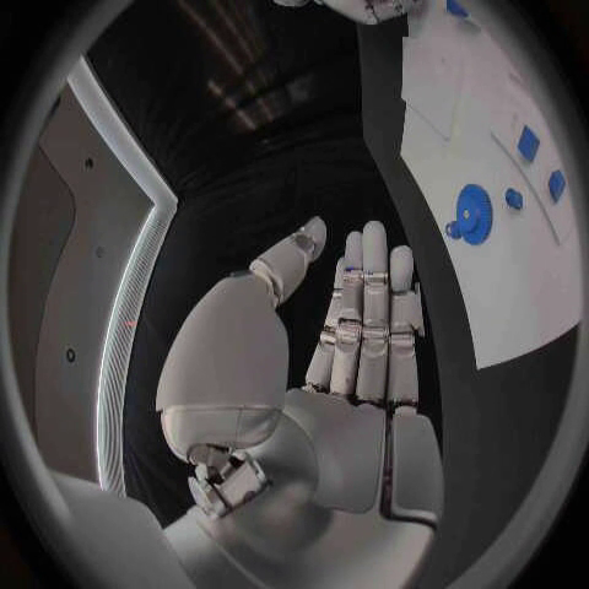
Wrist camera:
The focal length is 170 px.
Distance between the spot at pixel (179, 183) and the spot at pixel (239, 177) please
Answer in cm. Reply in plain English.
Looks like 68.7 cm.
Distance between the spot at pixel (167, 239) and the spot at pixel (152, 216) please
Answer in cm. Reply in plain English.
Looks like 23.3 cm.
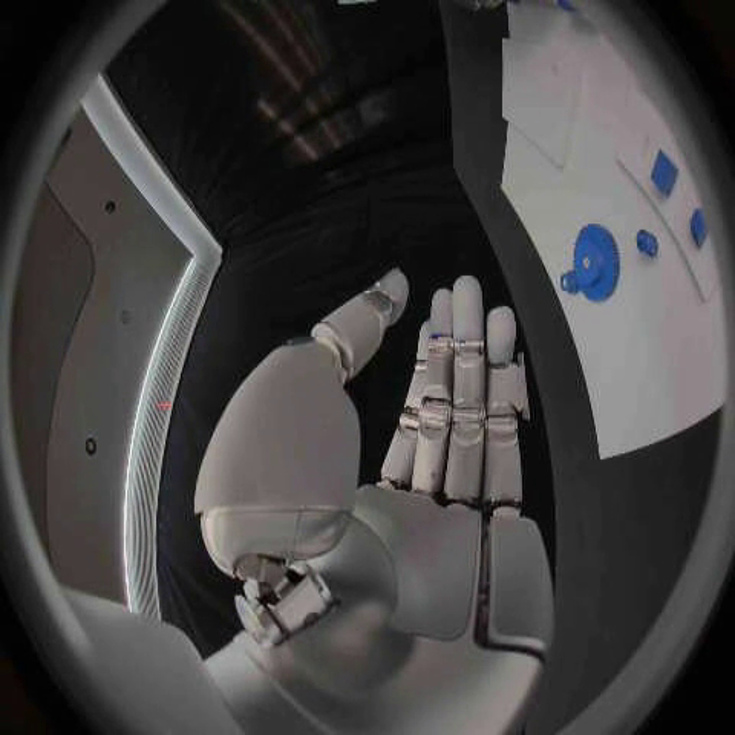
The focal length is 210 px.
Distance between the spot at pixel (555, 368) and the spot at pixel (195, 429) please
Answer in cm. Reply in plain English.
Looks like 151.7 cm.
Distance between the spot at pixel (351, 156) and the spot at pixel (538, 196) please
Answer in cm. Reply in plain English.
Looks like 120.7 cm.
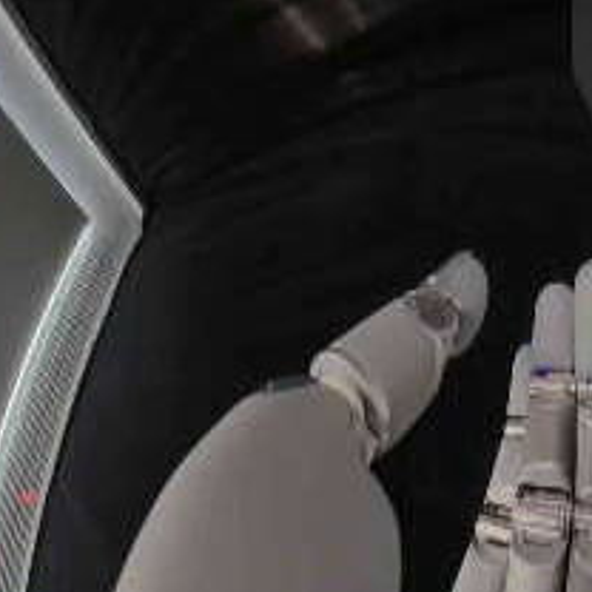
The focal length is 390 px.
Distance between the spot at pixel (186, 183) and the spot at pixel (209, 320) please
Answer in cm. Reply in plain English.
Looks like 71.6 cm.
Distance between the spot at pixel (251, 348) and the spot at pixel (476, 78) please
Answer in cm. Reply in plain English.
Looks like 98.3 cm.
